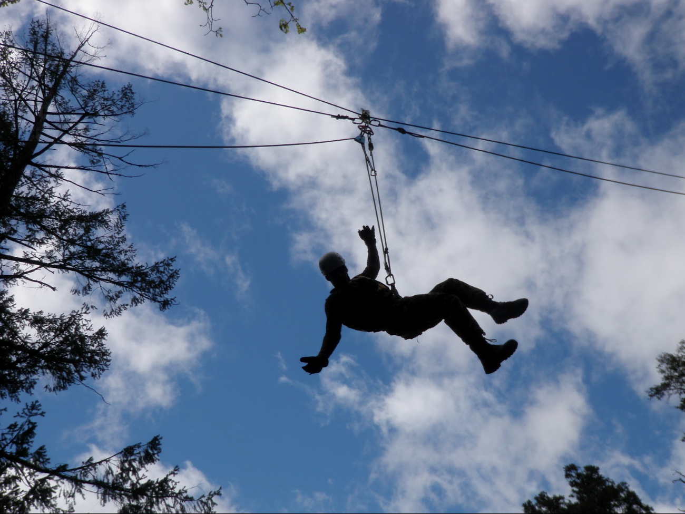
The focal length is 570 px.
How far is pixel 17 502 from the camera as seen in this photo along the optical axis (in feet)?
21.6

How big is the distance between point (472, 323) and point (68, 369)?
219 inches

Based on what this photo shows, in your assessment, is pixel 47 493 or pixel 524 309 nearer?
pixel 524 309

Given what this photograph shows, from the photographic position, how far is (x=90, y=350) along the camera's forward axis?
7.81 metres

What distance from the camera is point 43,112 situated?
27.6 ft

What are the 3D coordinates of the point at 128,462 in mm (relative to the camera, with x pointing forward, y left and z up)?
(7555, 2834, -2719)

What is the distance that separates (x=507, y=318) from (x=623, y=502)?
59.2 feet

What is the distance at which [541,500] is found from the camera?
830 inches

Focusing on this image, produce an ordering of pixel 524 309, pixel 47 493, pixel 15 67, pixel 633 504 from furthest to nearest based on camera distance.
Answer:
pixel 633 504
pixel 15 67
pixel 47 493
pixel 524 309

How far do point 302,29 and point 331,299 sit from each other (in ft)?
11.2

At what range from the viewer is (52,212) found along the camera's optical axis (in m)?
8.02

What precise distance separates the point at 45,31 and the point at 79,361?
517cm

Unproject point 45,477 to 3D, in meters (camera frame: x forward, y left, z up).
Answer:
(6.91, 3.59, -2.67)

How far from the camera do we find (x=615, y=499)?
759 inches

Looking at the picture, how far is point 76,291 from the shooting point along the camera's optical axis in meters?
8.56

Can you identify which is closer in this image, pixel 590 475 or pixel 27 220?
pixel 27 220

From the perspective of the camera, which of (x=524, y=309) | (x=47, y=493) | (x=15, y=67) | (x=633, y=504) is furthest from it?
(x=633, y=504)

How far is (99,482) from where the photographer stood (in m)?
7.19

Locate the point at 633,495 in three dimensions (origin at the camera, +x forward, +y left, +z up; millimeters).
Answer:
(19203, -9790, -8009)

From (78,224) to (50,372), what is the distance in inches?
84.2

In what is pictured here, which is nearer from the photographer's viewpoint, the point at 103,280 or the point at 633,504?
the point at 103,280

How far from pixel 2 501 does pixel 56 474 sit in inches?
24.2

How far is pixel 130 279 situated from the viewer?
8570 mm
